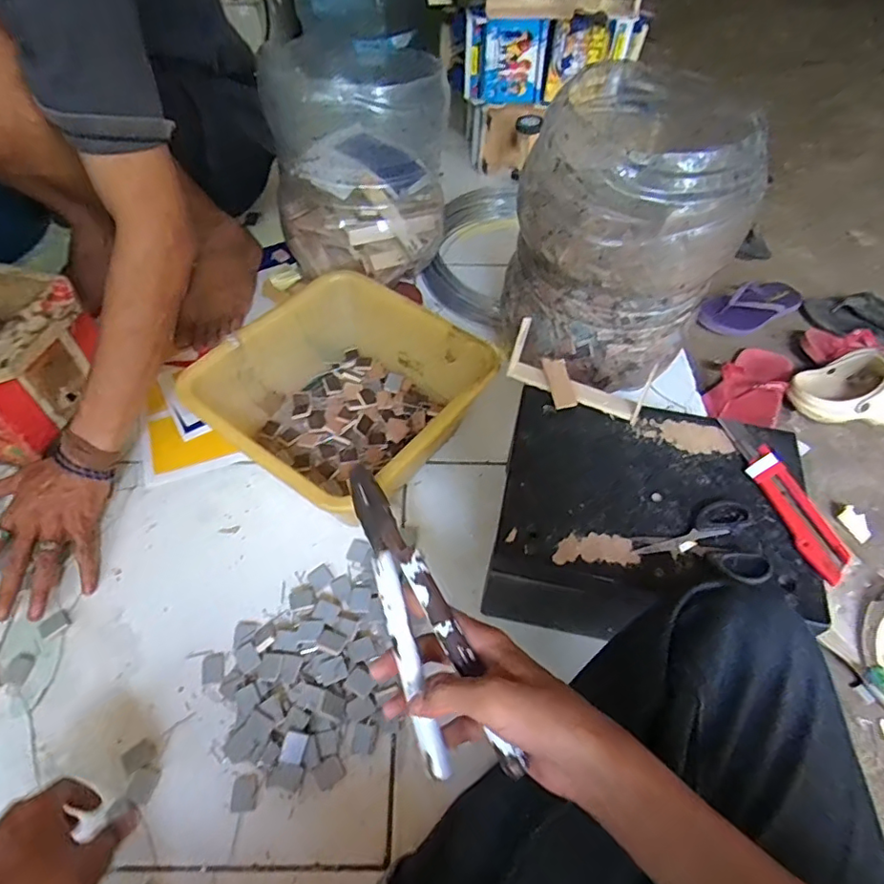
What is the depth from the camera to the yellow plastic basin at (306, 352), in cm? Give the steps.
Edges: (250, 323), (433, 456)
Actual size across the view: about 26.9 cm
Size in the image = sqrt((433 - 250)^2 + (456 - 323)^2) = 226 px
Focal length: about 570 px
Distance = focal length * actual size / size in the image = 570 * 26.9 / 226 = 67.8 cm
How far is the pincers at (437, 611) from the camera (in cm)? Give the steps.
Edges: (366, 468), (507, 773)
Actual size across the view: about 22.9 cm
Size in the image = sqrt((507 - 366)^2 + (773 - 468)^2) = 336 px
Distance = focal length * actual size / size in the image = 570 * 22.9 / 336 = 38.8 cm
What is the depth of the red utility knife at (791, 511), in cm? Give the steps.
Edges: (719, 418), (841, 580)
Actual size across the view: about 18.7 cm
Size in the image = sqrt((841 - 719)^2 + (580 - 418)^2) = 203 px
Distance = focal length * actual size / size in the image = 570 * 18.7 / 203 = 52.5 cm
